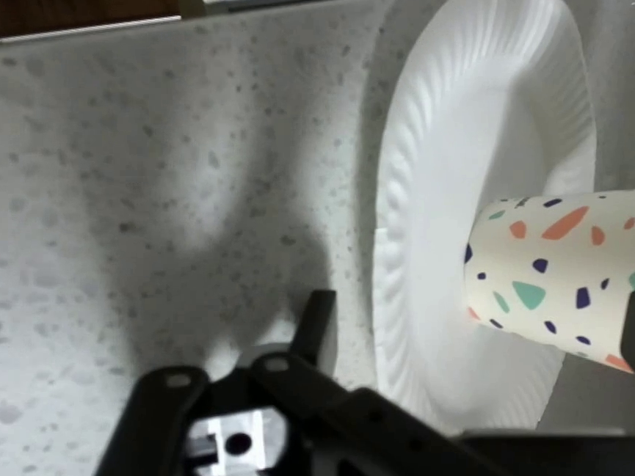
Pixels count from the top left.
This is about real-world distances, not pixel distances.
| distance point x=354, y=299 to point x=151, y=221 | 7.6 centimetres. |
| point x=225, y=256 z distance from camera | 13.3 centimetres. |
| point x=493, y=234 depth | 21.9 centimetres. |
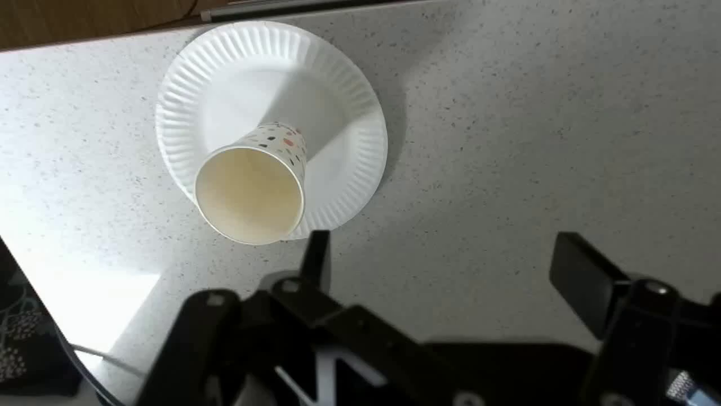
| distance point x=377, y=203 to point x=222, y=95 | 19.2 centimetres. |
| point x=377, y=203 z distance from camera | 45.4 centimetres. |
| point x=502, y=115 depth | 40.3 centimetres. |
